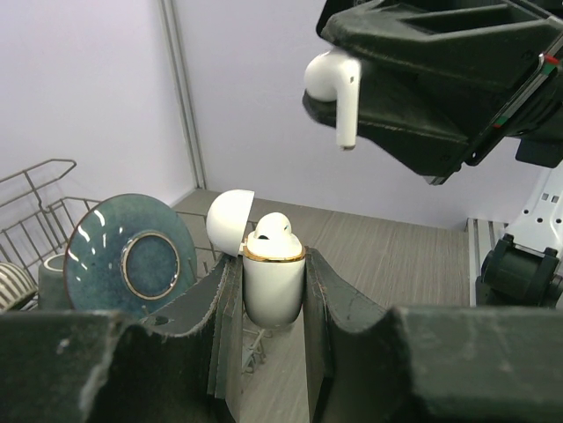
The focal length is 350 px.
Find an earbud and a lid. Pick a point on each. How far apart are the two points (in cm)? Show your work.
Earbud: pixel (332, 74), depth ≈ 10.2 cm
Lid: pixel (230, 211), depth ≈ 12.1 cm
Gap across the image ≈ 5.2 cm
Depth gap = 12.1 - 10.2 = 1.9 cm
Total distance = √(gap across the image² + depth gap²) = √(5.2² + 1.9²) = 5.5 cm
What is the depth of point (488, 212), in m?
0.74
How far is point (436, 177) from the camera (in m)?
0.16
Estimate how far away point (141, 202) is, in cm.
48.5
